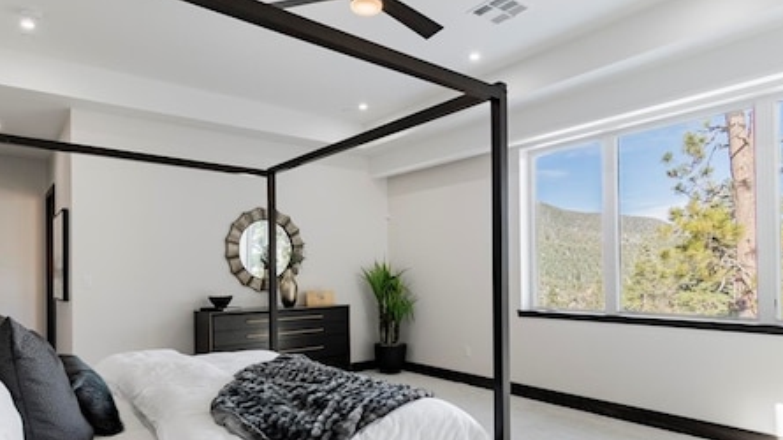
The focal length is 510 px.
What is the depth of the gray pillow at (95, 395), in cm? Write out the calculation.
Endpoints: (75, 355), (109, 436)
Physical size ~ 30.5 cm
Apparent size = sqrt((109 - 75)**2 + (436 - 355)**2) = 88 px
Distance from the camera = focal length * physical size / apparent size = 510 * 30.5 / 88 = 176.8 cm
